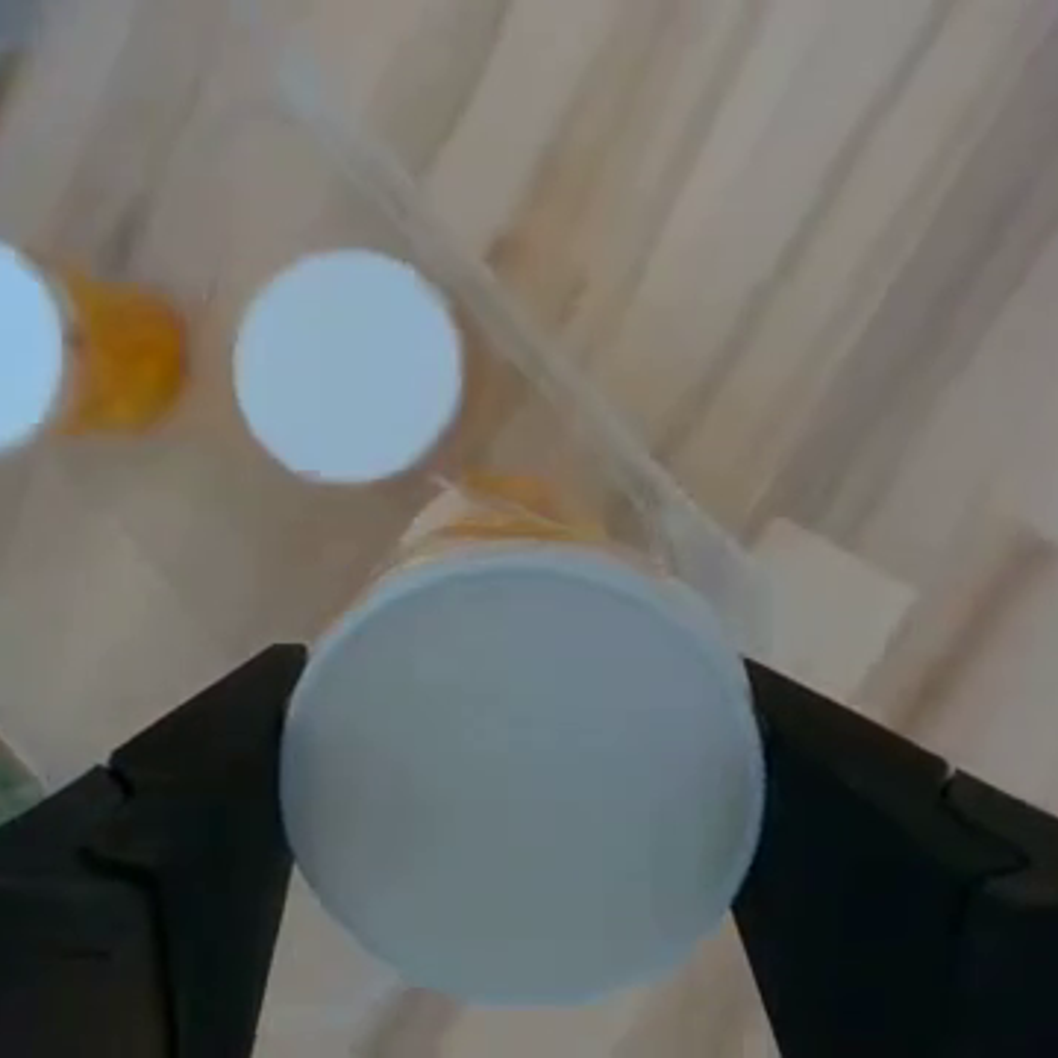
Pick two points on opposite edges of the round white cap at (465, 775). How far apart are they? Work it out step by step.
Physical span ≈ 4.2 cm
Edges: (283, 775), (762, 775)
Span in the image = 762 − 283 = 479 px
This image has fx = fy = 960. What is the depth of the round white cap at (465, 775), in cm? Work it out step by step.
Distance from the camera = focal length × physical span / span in the image = 960 × 4.2 / 479 = 8.4 cm
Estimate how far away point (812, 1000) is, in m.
0.078
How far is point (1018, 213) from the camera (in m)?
0.224
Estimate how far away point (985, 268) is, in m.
0.227
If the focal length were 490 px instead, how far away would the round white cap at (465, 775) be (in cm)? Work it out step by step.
Distance from the camera = focal length × physical span / span in the image = 490 × 4.2 / 479 = 4.3 cm
